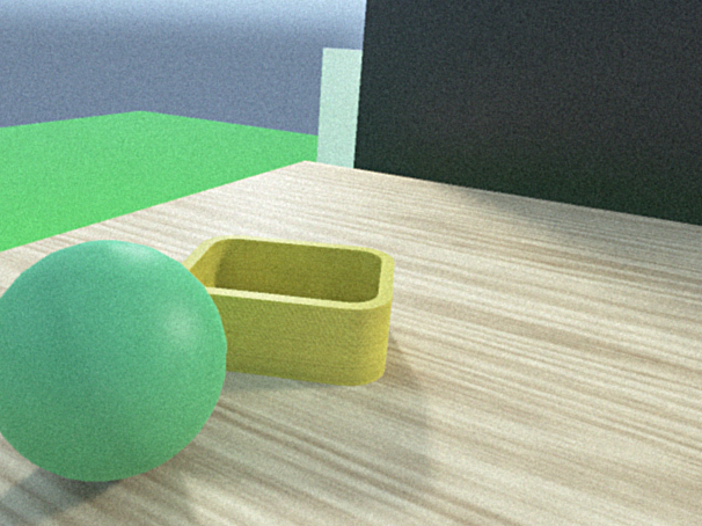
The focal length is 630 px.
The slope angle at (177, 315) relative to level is 50°.
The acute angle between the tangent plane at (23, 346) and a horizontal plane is 63°.
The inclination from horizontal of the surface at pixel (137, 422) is 90°.
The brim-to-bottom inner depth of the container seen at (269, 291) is 2.9 centimetres.
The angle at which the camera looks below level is 20°.
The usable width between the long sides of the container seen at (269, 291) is 6.5 centimetres.
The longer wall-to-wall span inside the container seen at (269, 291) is 8.4 centimetres.
